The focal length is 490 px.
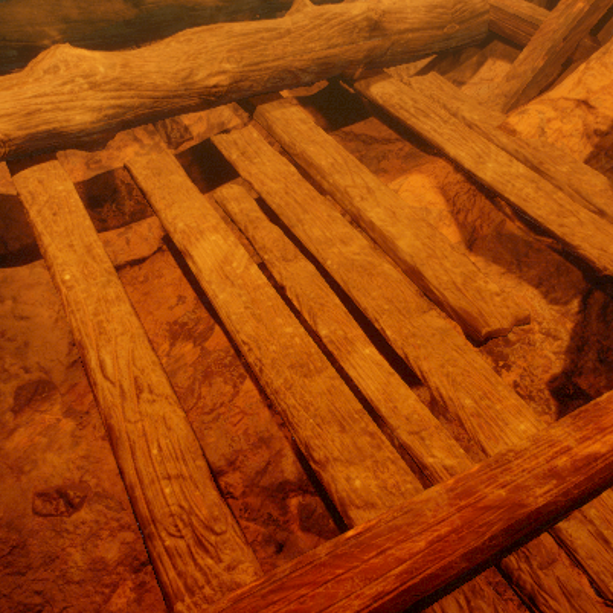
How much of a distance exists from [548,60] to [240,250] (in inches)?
85.6

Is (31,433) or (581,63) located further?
(581,63)

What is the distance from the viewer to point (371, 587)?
986 millimetres

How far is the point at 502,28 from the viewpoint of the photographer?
11.2ft

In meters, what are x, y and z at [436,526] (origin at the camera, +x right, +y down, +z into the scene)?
(0.30, 0.51, 1.07)

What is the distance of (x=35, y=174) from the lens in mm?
2498

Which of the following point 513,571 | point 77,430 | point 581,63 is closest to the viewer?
point 513,571

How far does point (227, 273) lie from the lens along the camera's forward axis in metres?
2.04

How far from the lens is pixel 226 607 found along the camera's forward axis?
93 cm

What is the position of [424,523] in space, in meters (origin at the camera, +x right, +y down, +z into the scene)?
(0.27, 0.50, 1.07)

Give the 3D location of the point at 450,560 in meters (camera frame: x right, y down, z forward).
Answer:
(0.32, 0.57, 1.04)

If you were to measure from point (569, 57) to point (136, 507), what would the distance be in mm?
3333

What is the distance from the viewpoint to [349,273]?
2.06 m

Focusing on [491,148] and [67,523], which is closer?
[67,523]

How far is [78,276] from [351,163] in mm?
1427

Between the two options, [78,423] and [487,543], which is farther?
[78,423]

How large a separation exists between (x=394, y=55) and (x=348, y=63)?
37 centimetres

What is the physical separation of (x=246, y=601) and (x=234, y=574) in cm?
30

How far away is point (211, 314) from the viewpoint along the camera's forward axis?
2.75m

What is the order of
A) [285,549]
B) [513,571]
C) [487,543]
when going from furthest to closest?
[285,549]
[513,571]
[487,543]

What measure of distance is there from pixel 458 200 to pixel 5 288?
2593 mm

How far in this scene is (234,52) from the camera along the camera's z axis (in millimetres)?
2787

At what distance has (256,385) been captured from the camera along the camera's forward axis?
90.5 inches
